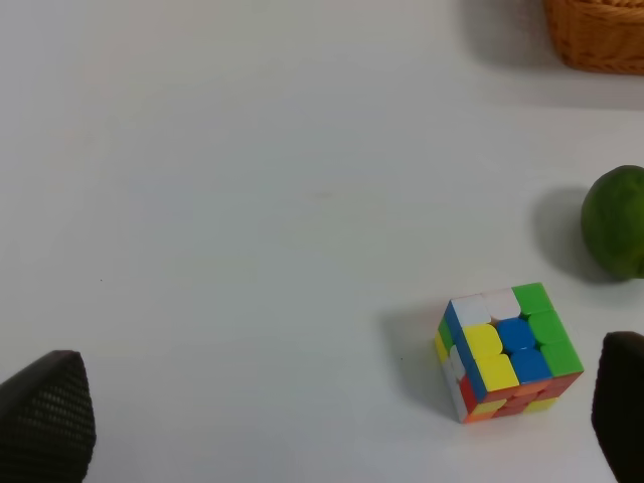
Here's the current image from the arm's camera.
Q: How far away does the green lemon near (616, 223) sit from the point where this was shot?
A: roughly 320 millimetres
Q: Exercise: find the lateral displacement from the fingertips to the puzzle cube near (508, 352).
A: right 80 millimetres
Q: Figure out whether the green lemon near (616, 223) lies left or right of the hand.
A: right
Q: Find the depth of the puzzle cube near (508, 352).
A: roughly 273 millimetres
